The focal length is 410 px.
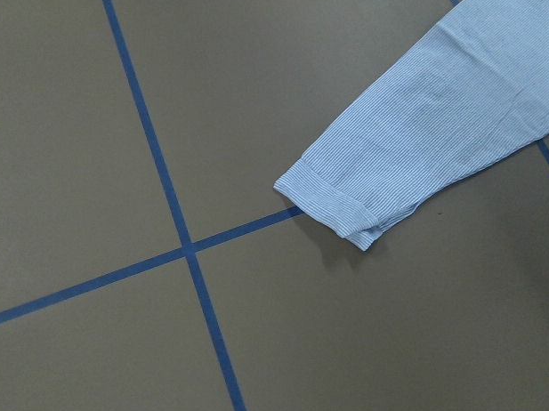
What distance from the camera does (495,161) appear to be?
452 millimetres

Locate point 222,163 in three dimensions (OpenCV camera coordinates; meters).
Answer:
(-0.055, -0.045, 0.438)

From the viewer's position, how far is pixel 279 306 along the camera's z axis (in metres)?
0.400

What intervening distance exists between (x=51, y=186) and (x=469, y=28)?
509mm

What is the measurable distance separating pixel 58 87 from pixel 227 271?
0.906 feet

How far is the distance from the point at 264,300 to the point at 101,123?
255mm

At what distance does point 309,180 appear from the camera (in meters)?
0.434

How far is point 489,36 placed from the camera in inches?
19.76

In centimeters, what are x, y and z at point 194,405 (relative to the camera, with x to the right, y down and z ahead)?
(-7.2, 18.0, 37.1)

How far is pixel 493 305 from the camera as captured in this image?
41.1 centimetres

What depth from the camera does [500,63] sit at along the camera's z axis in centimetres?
49.2

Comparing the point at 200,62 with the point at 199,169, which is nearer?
the point at 199,169

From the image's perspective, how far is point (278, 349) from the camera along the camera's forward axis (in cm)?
38.8

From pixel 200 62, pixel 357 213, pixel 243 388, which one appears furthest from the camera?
pixel 200 62

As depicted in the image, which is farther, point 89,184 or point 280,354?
point 89,184

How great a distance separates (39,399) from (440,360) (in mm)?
370

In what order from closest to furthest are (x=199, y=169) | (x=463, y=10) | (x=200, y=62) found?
(x=199, y=169), (x=200, y=62), (x=463, y=10)

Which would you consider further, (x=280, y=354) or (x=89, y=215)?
(x=89, y=215)

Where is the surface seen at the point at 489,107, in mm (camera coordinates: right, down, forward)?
(246, -113, 474)

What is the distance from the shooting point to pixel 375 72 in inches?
18.91

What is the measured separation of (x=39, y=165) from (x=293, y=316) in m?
0.301

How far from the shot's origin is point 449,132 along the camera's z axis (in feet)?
1.518

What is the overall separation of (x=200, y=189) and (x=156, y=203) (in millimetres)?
47
